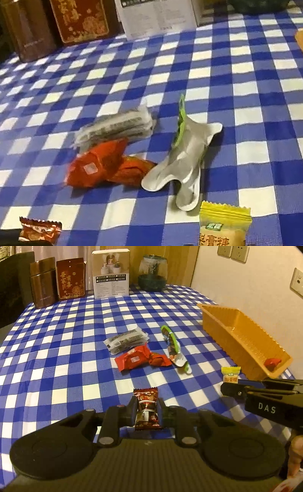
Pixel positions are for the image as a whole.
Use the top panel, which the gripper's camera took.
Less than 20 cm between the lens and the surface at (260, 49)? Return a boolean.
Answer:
false
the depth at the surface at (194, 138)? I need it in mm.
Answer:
279 mm
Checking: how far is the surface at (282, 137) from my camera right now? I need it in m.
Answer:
0.278 m
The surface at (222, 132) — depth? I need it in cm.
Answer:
30.8 cm
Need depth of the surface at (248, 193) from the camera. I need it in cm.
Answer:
23.6 cm
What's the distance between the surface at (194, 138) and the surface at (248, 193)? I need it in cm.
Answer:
6.9 cm
